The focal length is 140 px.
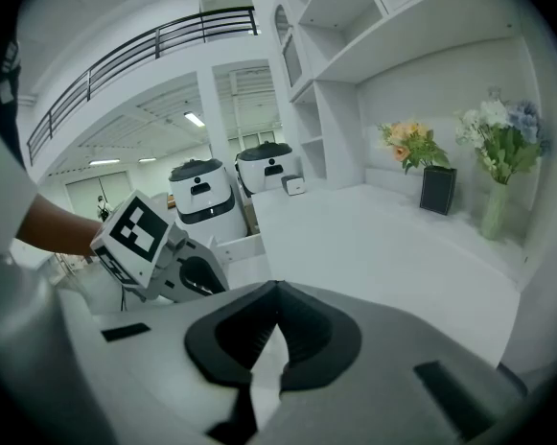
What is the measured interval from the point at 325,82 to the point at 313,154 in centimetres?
42.3

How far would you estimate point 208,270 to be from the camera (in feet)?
0.716

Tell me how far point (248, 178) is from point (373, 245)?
1157 millimetres

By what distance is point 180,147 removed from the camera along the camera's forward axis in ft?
11.524

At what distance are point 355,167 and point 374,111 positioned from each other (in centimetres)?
28.3

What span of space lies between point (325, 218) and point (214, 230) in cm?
112.7

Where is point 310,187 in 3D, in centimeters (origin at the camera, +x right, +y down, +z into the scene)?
(17.7, -19.4, 78.2)

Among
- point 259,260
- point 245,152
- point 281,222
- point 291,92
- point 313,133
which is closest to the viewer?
point 281,222

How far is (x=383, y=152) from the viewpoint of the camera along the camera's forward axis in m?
0.532

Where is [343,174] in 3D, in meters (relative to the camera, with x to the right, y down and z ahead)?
(0.319, -0.232, 0.647)

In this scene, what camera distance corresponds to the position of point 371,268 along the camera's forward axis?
23.6 cm

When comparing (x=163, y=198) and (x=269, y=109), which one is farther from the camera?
(x=269, y=109)

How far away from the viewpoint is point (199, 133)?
3621 millimetres

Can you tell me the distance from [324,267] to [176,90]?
3354mm

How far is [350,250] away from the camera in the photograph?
29.0cm

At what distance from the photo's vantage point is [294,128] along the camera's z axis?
1.329 m

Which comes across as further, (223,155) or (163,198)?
(223,155)

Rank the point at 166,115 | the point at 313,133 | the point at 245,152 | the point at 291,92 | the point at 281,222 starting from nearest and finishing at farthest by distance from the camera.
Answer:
the point at 281,222 < the point at 291,92 < the point at 313,133 < the point at 245,152 < the point at 166,115

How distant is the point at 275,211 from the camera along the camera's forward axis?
56.1 cm

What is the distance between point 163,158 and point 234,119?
103.04 inches

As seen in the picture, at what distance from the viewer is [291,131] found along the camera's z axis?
1435 mm

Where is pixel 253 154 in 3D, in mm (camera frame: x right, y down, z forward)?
(-219, -589, 1173)

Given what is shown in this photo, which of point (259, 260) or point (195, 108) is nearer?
point (259, 260)
